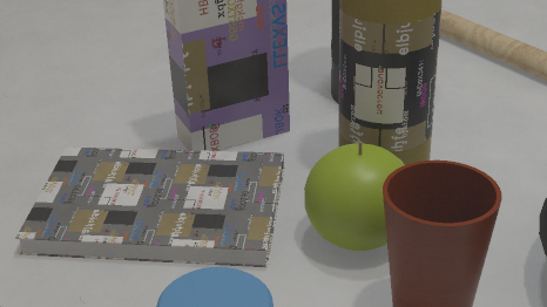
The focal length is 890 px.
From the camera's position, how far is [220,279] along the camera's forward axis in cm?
47.2

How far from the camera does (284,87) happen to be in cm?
80.0

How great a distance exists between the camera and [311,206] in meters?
0.652

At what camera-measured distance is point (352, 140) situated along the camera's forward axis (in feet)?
2.384

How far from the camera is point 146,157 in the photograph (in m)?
0.766

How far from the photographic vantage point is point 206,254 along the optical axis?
66.4 cm
